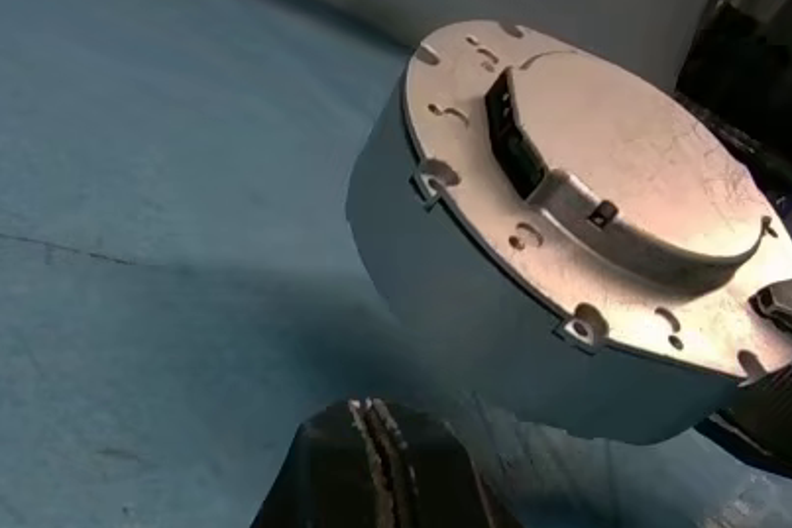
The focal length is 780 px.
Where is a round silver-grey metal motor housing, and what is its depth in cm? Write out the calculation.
Position in the image: (566, 240)
Edges: (372, 132), (788, 362)
Span in pixels = sqrt((788 - 372)^2 + (362 - 132)^2) = 475 px
True span: about 8.3 cm
Distance = focal length * true span / span in pixels = 780 * 8.3 / 475 = 13.6 cm
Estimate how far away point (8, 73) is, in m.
0.219
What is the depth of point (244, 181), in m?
0.242
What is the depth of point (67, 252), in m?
0.161
